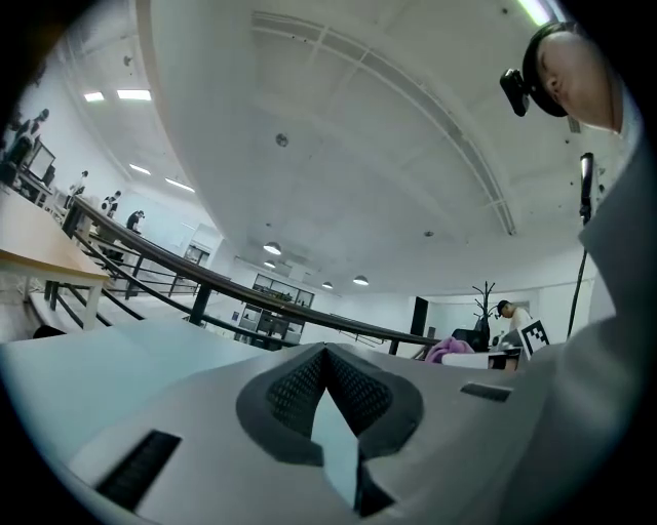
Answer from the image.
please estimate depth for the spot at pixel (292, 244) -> 5.17 meters
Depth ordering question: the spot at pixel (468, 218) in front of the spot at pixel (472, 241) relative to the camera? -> yes
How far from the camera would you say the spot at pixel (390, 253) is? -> 4.20 meters
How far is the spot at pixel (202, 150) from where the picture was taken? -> 1.50 meters
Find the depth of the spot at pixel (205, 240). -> 4.35 meters
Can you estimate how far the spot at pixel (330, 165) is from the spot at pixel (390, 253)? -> 2.83 meters
